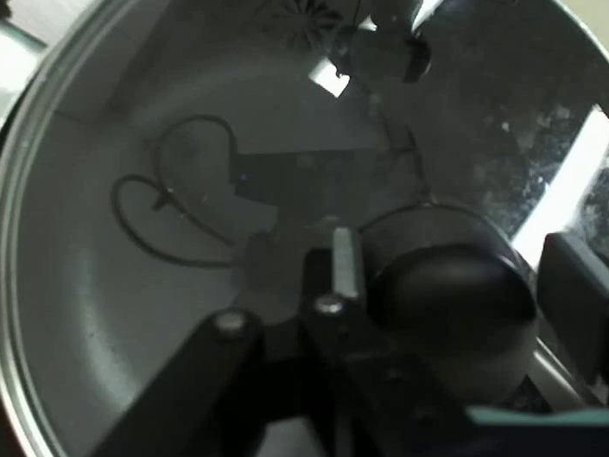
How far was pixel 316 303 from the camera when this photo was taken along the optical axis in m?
0.127

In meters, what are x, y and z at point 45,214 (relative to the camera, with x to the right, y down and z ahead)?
(-0.076, -0.004, 0.192)

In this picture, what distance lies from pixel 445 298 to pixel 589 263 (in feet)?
0.111

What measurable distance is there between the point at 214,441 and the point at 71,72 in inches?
5.06

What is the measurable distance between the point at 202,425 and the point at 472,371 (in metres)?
0.080

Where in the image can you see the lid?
(197, 105)

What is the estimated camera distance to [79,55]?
0.601 feet

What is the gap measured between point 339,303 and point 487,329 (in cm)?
4.6

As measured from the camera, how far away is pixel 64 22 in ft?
0.878

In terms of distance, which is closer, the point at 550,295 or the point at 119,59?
the point at 550,295

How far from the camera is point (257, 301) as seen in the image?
0.206 meters

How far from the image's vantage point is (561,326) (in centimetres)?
15.5

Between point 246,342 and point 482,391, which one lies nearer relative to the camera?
point 246,342

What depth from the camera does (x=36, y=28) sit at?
26.6 cm

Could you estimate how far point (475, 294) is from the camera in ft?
0.492

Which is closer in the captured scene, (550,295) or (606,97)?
(550,295)

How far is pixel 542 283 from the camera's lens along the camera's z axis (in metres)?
0.170

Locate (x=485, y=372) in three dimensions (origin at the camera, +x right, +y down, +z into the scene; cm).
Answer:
(4.4, 3.5, 15.2)
